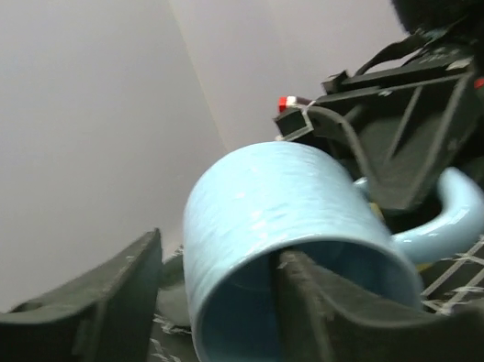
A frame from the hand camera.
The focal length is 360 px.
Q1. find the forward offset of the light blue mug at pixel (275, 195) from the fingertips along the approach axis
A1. 1.1 cm

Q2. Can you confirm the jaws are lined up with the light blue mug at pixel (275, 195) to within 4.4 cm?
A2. Yes

